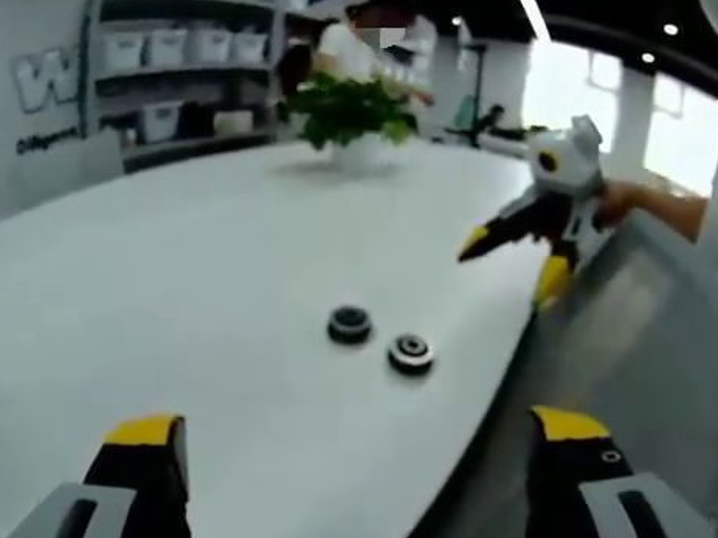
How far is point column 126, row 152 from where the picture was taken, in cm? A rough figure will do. 167 cm
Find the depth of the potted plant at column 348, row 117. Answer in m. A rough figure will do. 0.83 m
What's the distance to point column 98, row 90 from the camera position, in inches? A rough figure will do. 62 in
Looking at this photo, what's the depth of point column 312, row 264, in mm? 452 mm
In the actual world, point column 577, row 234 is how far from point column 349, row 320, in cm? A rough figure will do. 24 cm
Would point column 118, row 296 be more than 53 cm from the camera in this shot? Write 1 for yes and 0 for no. 0
